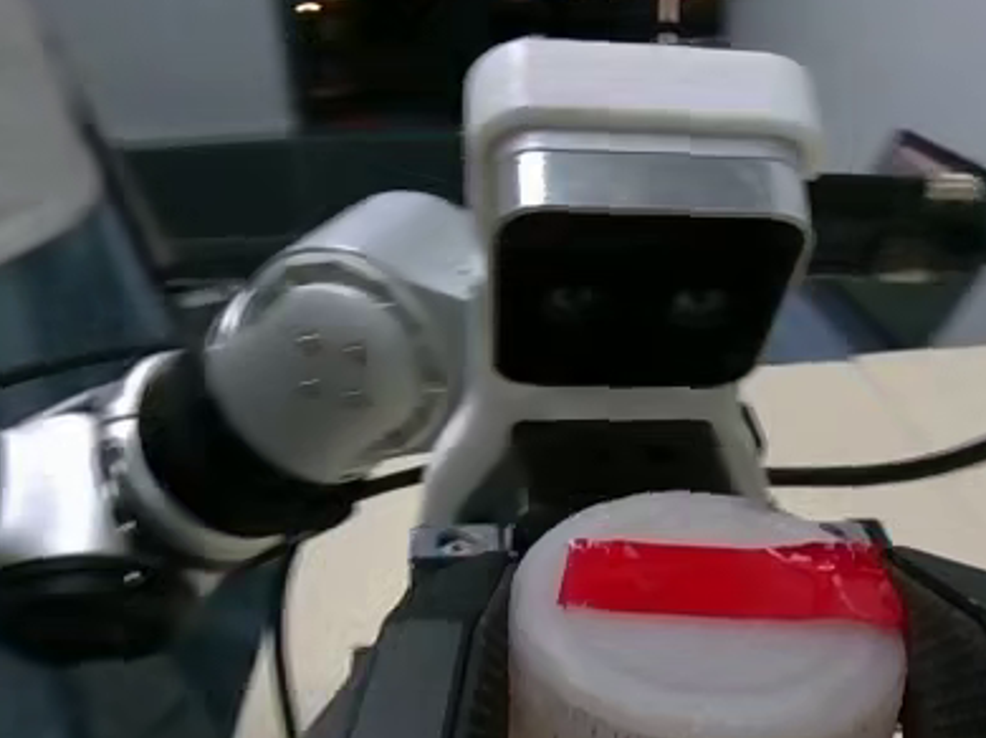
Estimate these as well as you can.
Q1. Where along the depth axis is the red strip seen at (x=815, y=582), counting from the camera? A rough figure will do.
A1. Approximately 9 centimetres.

